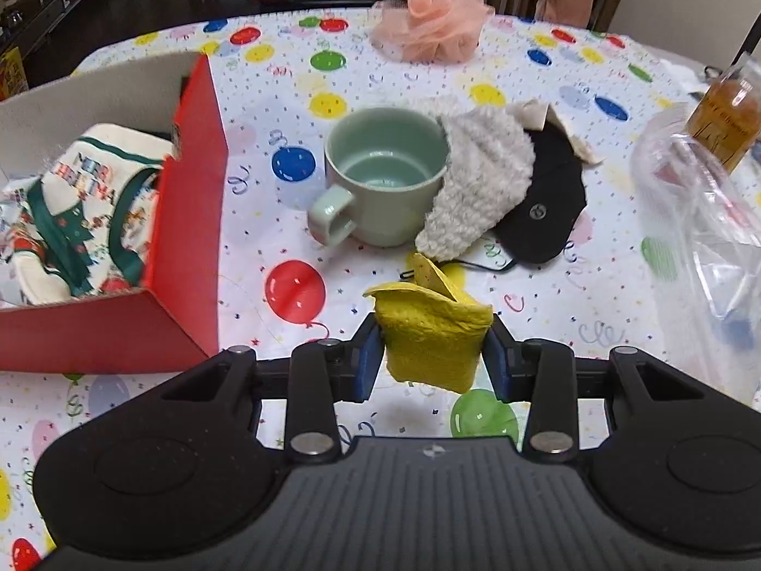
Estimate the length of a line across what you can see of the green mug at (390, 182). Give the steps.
Physical size ~ 7.1 cm
Edges: (325, 166), (436, 194)
Size in pixels = sqrt((436 - 325)**2 + (194 - 166)**2) = 114 px
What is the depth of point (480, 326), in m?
0.12
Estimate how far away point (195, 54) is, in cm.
25.6
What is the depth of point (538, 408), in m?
0.07
